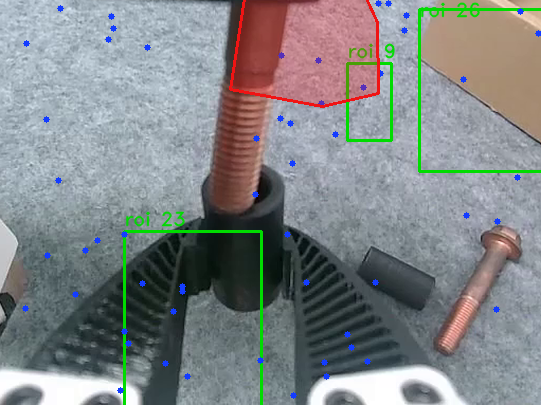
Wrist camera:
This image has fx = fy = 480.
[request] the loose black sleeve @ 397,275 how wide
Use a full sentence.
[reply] The loose black sleeve @ 397,275 measures 0.7 in across.
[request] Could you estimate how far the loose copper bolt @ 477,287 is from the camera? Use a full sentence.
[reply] The loose copper bolt @ 477,287 sits 9.3 in from the camera.
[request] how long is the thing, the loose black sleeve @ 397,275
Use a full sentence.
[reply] The true length of the loose black sleeve @ 397,275, not its pixel size, is 1.3 in.
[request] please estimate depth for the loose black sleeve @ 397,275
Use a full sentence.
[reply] The loose black sleeve @ 397,275 lies at roughly 9.0 in from the camera.
